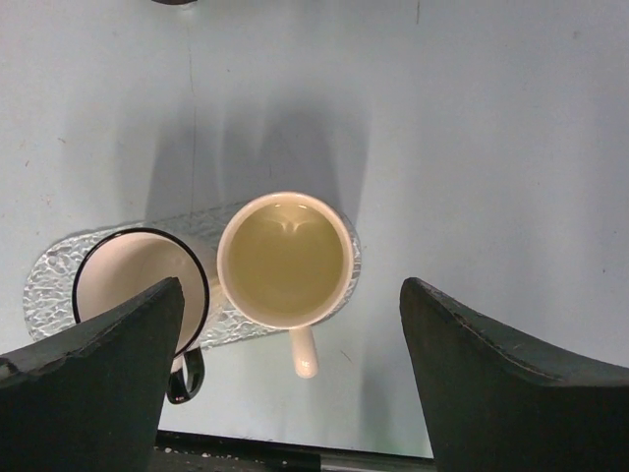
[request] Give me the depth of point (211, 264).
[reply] 32.8 cm, roughly.
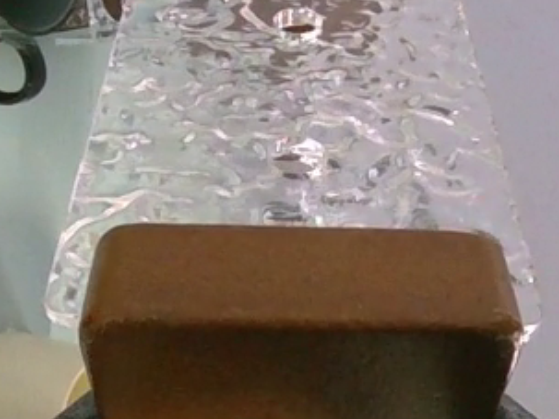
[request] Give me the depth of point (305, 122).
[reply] 15.6 cm, roughly.
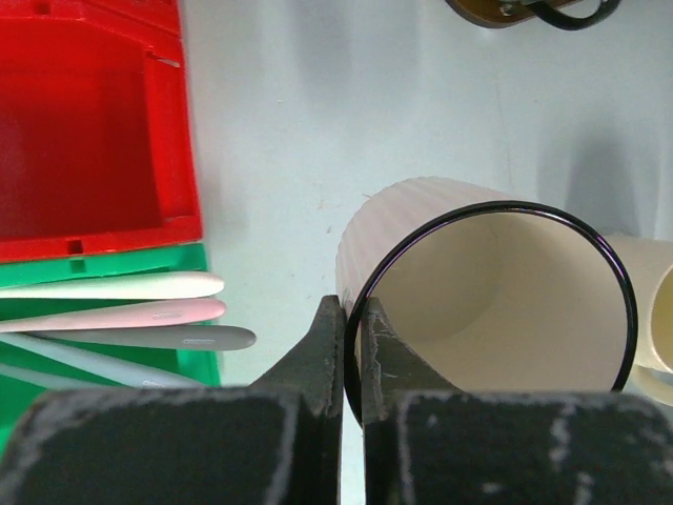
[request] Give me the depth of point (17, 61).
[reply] 26.3 cm, roughly.
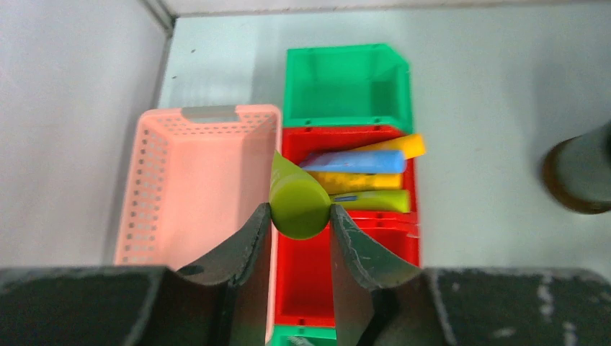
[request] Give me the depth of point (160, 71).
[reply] 60.0 cm, roughly.
